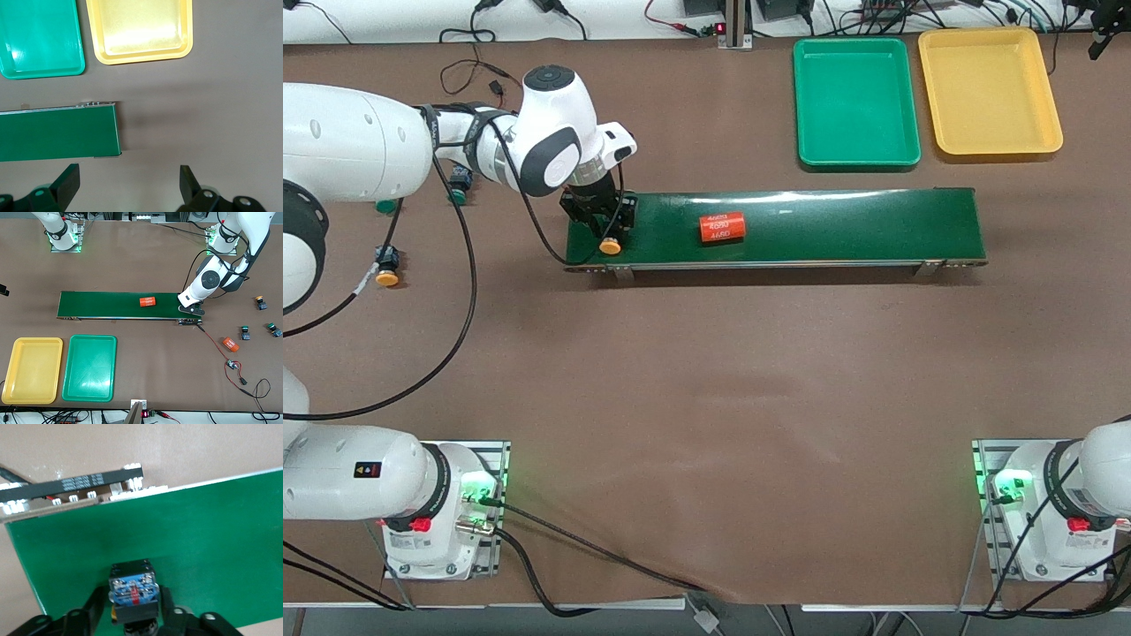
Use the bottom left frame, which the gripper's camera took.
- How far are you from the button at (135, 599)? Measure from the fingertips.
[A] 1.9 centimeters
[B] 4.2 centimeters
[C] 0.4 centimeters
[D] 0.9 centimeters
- B
